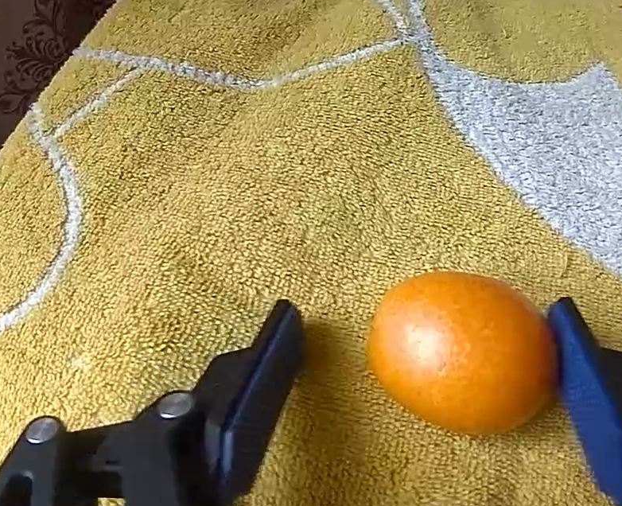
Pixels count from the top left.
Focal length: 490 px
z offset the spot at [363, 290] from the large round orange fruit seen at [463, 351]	42 mm
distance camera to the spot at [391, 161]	161 mm
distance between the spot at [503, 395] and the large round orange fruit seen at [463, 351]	14 mm
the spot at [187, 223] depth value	147 mm
